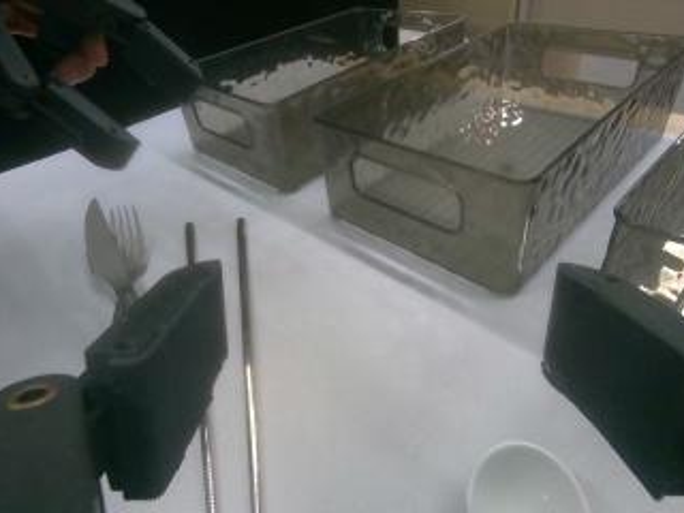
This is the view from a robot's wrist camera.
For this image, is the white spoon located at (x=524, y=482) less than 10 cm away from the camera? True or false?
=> false
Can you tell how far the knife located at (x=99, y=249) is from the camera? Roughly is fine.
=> 32 cm
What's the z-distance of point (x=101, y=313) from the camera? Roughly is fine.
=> 29 cm
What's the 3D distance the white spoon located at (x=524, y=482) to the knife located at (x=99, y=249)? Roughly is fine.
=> 29 cm
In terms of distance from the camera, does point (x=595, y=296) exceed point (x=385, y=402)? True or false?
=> false
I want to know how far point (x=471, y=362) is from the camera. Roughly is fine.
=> 23 cm
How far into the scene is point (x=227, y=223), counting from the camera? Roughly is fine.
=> 36 cm
